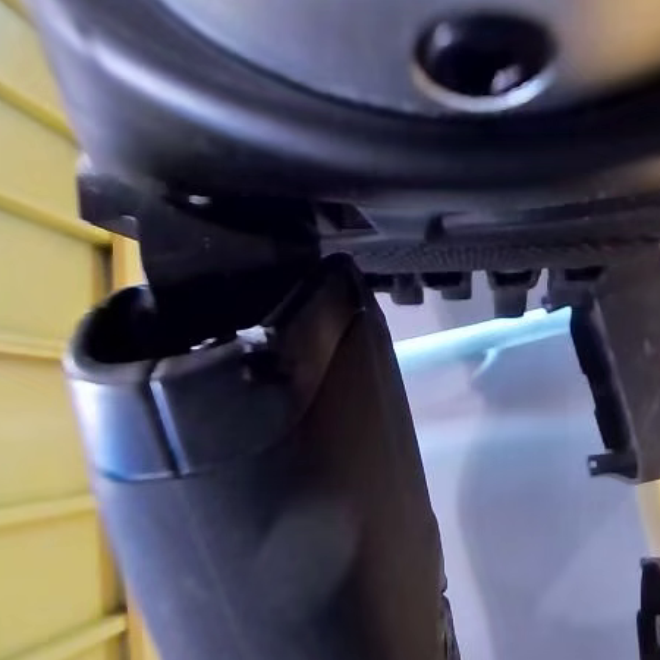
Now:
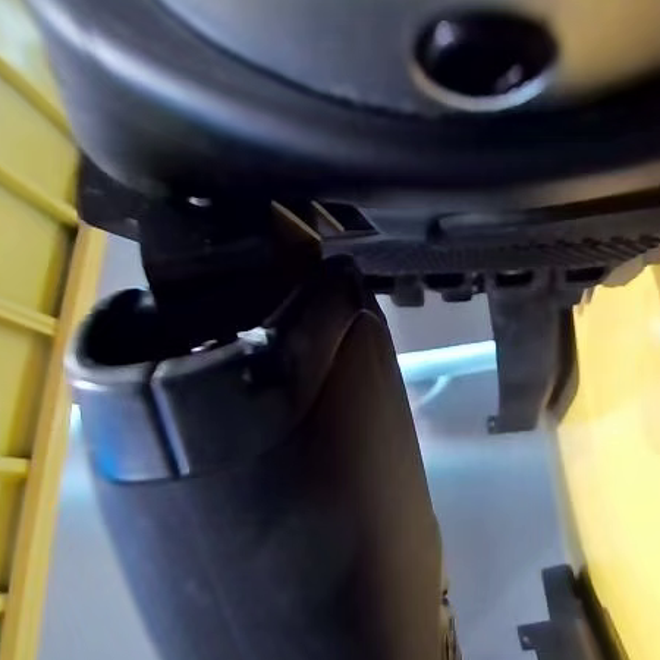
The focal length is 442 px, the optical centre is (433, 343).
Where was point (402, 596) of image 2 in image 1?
on the gripper
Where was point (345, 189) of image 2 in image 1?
on the gripper
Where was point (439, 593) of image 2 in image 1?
on the gripper
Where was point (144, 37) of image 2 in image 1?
on the gripper
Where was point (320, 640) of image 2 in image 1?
on the gripper
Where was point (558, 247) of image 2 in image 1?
on the gripper
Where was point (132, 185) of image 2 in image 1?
on the gripper
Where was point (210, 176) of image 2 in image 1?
on the gripper
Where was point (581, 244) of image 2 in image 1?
on the gripper
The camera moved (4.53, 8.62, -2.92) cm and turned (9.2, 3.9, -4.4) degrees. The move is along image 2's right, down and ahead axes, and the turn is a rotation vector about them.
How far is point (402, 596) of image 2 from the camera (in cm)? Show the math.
Match in image 1: it moves with the camera, so can't triangulate
Depth ≈ 7.2 cm
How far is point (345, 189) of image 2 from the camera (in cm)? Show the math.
Match in image 1: it moves with the camera, so can't triangulate
Depth ≈ 5.5 cm
